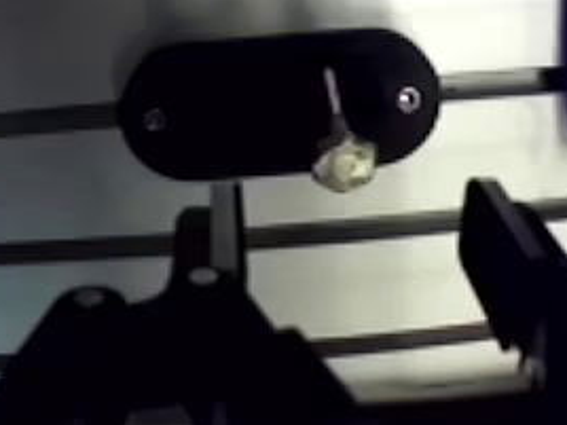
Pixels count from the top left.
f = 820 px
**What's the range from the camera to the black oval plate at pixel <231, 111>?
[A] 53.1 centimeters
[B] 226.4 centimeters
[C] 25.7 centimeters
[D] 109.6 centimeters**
[C] 25.7 centimeters

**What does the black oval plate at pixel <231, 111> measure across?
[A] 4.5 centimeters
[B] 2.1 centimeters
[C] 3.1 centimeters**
[A] 4.5 centimeters

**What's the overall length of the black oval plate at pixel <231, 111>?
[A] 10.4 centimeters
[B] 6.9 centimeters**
[A] 10.4 centimeters

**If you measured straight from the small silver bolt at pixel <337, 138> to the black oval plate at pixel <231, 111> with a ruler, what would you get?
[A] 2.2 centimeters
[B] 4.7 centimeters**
[B] 4.7 centimeters

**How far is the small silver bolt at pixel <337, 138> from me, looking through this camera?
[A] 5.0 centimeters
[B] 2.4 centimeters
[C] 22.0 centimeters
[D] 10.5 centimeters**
[C] 22.0 centimeters

